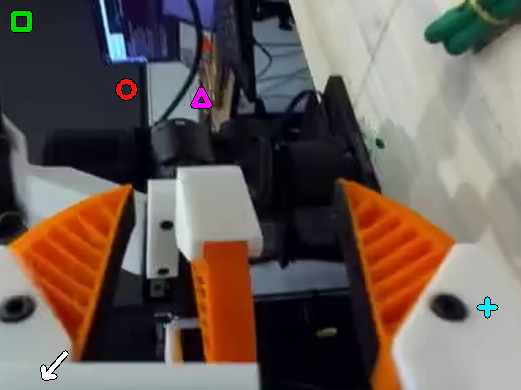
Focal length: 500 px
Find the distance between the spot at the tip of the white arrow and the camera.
0.12 meters
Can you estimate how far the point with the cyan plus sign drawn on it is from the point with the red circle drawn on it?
3.05 meters
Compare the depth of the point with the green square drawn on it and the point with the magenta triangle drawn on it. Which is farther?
the point with the green square drawn on it
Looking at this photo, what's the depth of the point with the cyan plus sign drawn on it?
0.15 meters
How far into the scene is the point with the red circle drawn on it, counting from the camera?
2.98 meters
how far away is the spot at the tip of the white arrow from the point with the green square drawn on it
3.65 meters
